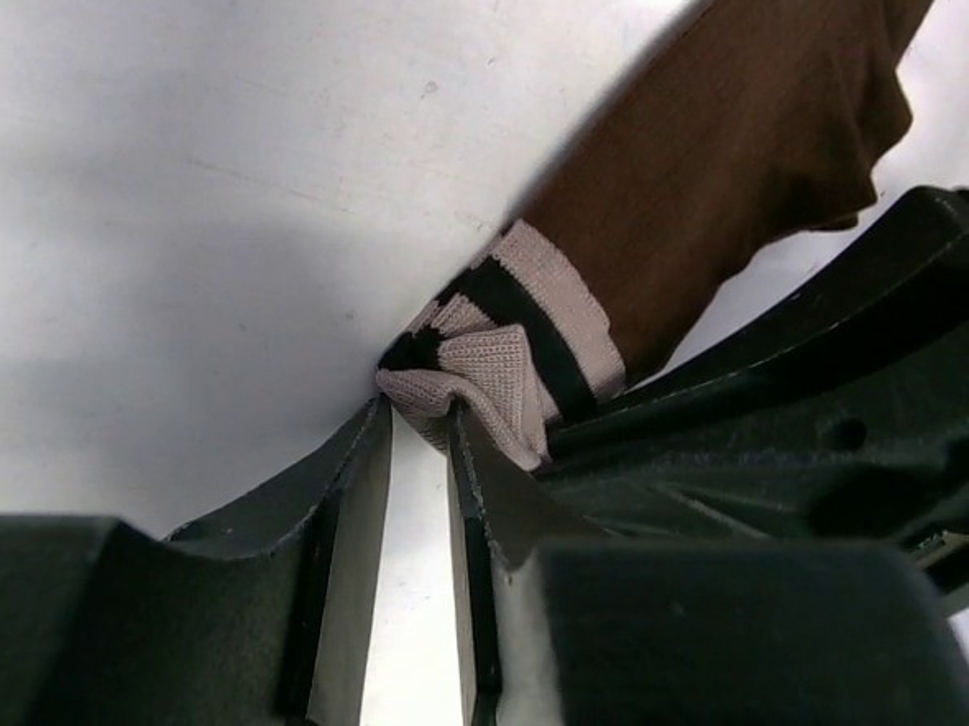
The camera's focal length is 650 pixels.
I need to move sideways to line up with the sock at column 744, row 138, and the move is 87 millimetres to the right.
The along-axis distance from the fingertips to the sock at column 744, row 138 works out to 70 millimetres.
